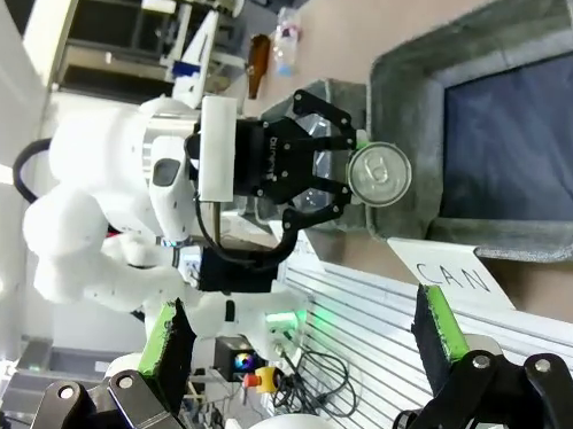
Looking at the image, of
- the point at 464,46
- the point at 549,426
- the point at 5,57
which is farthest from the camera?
the point at 5,57

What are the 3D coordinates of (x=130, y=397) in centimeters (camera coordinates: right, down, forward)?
(-3.8, 4.5, 9.0)

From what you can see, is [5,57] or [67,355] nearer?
[5,57]

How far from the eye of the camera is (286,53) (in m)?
0.943

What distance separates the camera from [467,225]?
438 millimetres

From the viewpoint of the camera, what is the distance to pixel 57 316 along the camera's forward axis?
481.7 cm

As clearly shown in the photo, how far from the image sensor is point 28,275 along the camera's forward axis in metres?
4.685

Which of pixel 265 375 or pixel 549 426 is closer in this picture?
pixel 549 426

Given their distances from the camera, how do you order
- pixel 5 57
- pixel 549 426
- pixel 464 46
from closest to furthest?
pixel 549 426 < pixel 464 46 < pixel 5 57

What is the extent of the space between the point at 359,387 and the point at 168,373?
797 millimetres

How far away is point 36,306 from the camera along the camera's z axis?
4.765 metres

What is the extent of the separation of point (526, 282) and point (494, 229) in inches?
2.60

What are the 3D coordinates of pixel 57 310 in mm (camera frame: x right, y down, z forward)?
(-2972, 1263, 4815)

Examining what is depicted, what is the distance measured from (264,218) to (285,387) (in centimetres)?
54.6

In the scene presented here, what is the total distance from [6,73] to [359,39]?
13.280 feet

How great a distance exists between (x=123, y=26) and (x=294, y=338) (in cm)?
527.7

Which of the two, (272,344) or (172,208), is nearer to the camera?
(172,208)

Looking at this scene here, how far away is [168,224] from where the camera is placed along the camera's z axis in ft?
1.198

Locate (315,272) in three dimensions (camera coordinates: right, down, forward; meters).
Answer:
(0.073, 0.147, 1.055)

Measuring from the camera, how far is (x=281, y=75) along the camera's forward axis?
1.037 metres

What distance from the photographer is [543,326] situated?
1.483ft

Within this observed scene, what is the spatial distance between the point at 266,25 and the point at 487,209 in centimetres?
382.9

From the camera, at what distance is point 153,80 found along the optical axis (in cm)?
555.7
